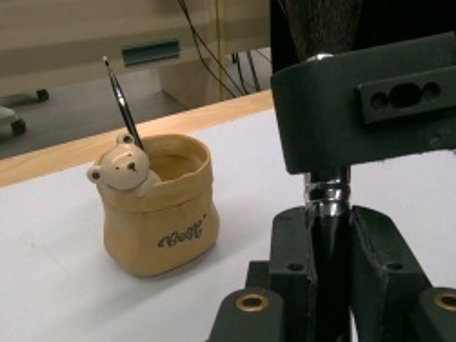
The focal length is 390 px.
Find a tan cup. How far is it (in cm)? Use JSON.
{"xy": [162, 222], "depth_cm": 26.0}
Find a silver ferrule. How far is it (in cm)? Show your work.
Location: (327, 184)
Edge pixels: (306, 191), (349, 191)
Apparent size = 349 − 306 = 43 px
Actual size ≈ 1.0 cm
Distance = focal length × actual size ÷ apparent size = 390 × 1.0 ÷ 43 = 9.1 cm
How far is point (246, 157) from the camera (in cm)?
42.6
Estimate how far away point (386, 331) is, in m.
0.07
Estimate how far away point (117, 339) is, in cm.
24.6
